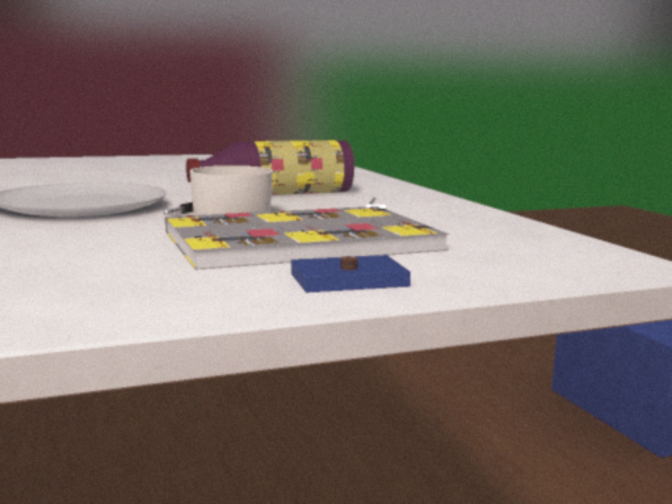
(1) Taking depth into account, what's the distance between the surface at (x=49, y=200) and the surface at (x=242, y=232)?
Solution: 34.2 cm
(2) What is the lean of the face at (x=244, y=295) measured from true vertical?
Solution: 90°
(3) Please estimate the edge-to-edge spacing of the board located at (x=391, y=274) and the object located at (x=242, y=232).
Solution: 3.5 cm
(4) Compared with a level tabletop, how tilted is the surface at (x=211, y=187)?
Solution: 88°
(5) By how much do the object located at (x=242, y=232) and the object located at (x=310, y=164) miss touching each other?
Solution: 16.8 cm
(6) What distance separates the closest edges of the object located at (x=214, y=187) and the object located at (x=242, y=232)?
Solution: 1.6 cm
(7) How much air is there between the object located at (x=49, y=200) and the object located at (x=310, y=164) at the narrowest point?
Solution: 3.7 cm
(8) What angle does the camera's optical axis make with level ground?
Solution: 13°
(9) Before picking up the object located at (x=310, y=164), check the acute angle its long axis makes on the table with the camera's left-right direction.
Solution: 21°
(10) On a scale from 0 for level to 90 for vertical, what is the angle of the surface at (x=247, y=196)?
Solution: 87°
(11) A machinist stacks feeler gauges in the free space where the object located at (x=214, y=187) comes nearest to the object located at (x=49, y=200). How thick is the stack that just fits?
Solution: 4.7 cm
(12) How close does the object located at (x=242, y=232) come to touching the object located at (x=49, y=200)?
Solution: 8.4 cm
